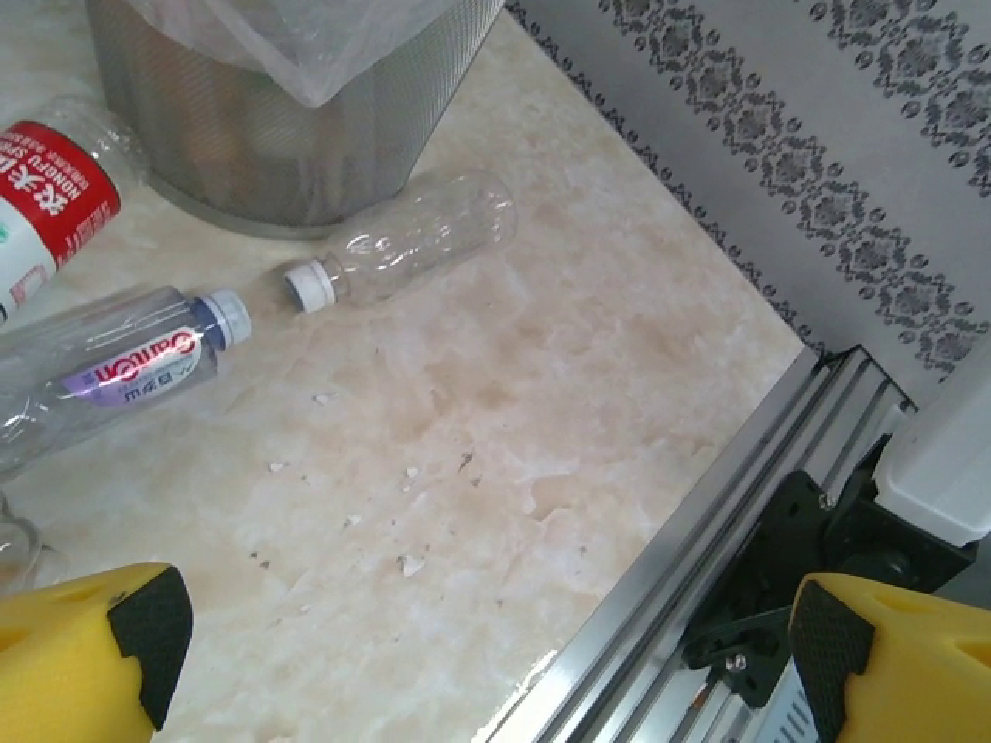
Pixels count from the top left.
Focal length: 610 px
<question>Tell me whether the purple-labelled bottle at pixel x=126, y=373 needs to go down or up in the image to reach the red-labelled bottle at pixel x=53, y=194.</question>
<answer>up</answer>
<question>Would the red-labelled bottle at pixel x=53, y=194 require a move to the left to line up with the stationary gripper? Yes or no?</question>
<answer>No</answer>
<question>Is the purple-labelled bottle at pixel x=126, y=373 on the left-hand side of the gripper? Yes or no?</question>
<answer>Yes</answer>
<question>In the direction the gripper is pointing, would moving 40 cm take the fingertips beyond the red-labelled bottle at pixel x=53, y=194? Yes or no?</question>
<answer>Yes</answer>
